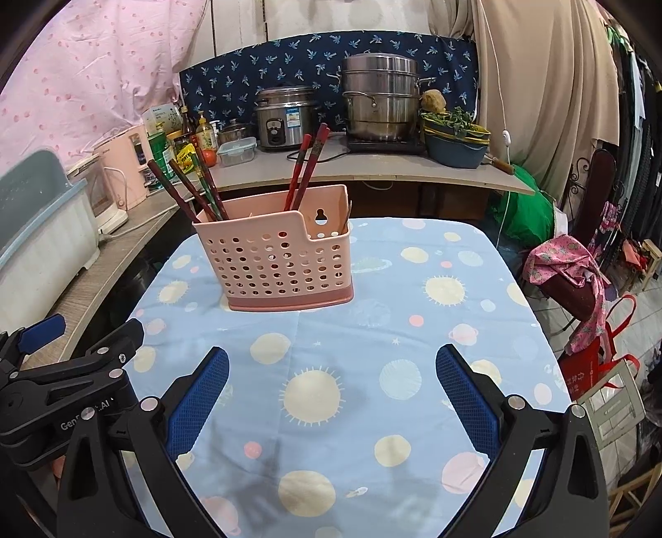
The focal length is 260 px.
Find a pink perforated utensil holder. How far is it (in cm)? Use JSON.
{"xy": [274, 260], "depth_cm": 30.0}
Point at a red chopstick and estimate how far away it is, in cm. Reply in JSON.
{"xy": [306, 137], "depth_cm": 27.6}
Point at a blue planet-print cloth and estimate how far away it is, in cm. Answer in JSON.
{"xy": [332, 432], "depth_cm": 22.4}
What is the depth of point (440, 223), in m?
0.503
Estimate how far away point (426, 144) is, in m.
0.756
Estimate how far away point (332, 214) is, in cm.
33.0
